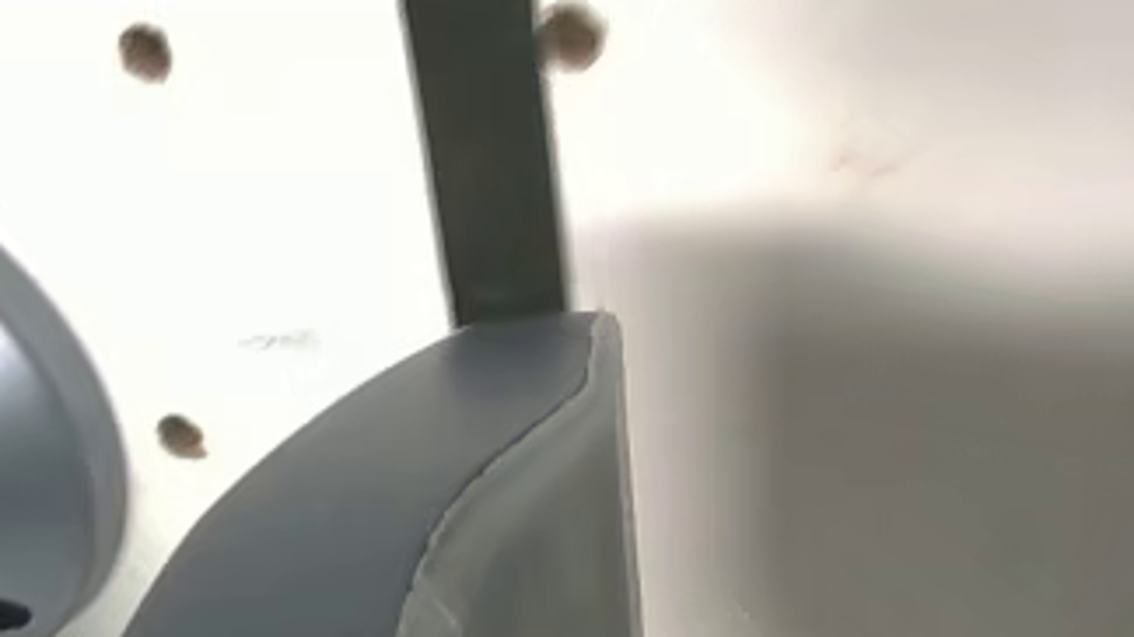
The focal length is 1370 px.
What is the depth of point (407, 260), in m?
0.208
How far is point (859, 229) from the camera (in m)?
0.191
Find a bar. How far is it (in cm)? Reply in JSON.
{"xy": [484, 138], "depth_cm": 19.5}
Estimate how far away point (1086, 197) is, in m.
0.182
